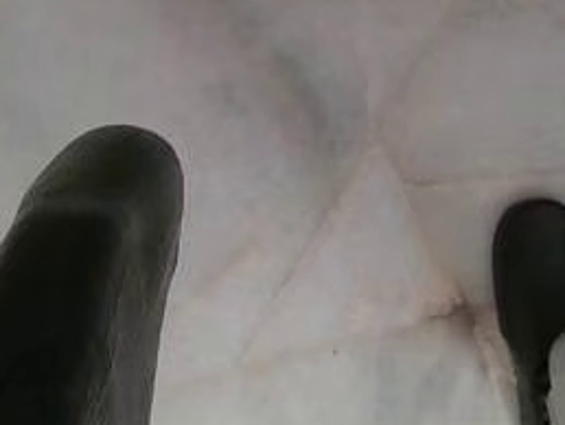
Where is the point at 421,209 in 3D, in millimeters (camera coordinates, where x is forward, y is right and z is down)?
(652, 101, -3)

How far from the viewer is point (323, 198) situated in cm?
65.5

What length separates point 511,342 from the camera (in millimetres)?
643

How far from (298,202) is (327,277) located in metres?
0.058

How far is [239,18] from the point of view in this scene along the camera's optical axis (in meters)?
0.644

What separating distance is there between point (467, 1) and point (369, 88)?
0.097 m

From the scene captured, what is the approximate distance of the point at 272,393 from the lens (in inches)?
26.46

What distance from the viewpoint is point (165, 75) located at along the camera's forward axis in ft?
2.136

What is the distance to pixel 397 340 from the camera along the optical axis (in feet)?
2.175

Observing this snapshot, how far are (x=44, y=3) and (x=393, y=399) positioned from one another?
386 millimetres

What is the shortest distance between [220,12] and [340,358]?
267 mm

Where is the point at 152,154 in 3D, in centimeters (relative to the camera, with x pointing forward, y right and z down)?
(9.6, -1.4, -0.6)

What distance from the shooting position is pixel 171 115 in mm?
654

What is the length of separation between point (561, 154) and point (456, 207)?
0.281ft

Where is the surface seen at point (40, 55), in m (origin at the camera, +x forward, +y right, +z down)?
(0.654, -0.179, -0.116)

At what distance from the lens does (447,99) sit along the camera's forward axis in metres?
0.643

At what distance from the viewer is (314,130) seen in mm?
650
